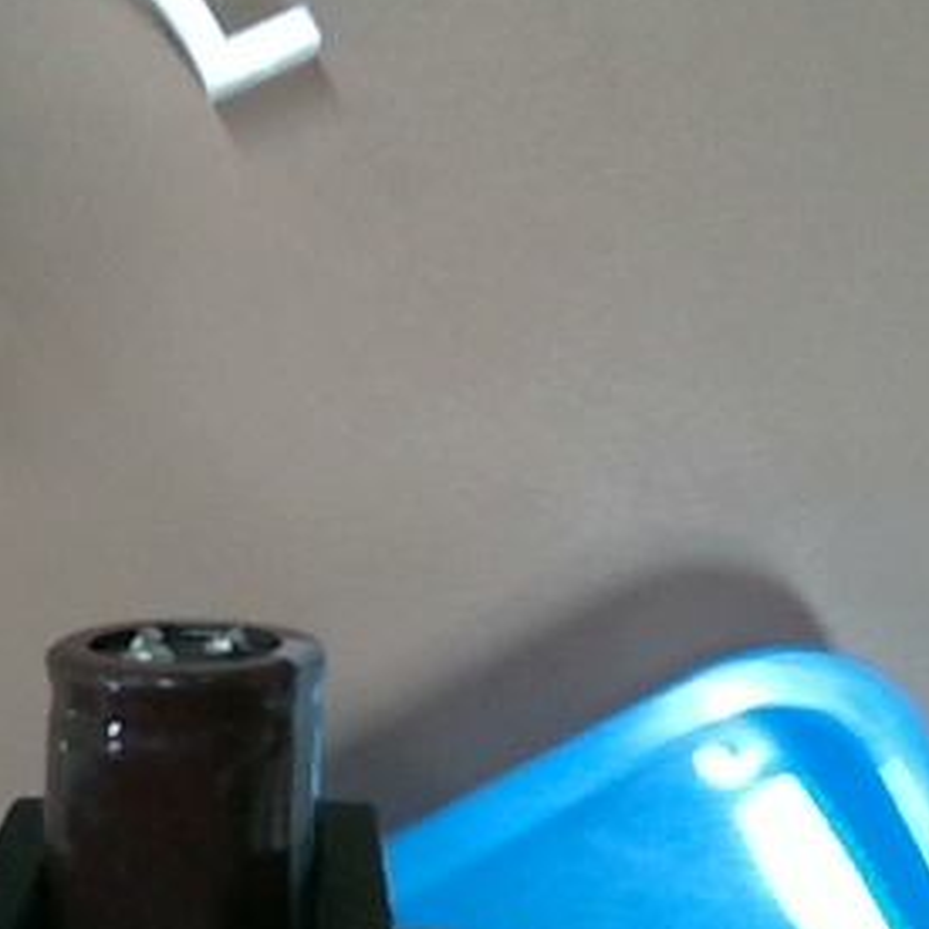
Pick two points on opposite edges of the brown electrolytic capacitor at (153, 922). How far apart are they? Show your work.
Actual span: about 2.6 cm
Edges: (52, 922), (305, 922)
Apparent span = 305 - 52 = 253 px
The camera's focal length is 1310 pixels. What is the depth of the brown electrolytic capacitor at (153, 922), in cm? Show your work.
Distance = focal length * actual span / apparent span = 1310 * 2.6 / 253 = 13.5 cm
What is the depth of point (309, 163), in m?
0.293
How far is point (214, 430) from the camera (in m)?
0.305
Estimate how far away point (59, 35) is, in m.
0.288
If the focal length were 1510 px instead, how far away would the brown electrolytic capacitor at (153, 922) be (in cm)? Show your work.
Distance = focal length * actual span / apparent span = 1510 * 2.6 / 253 = 15.5 cm
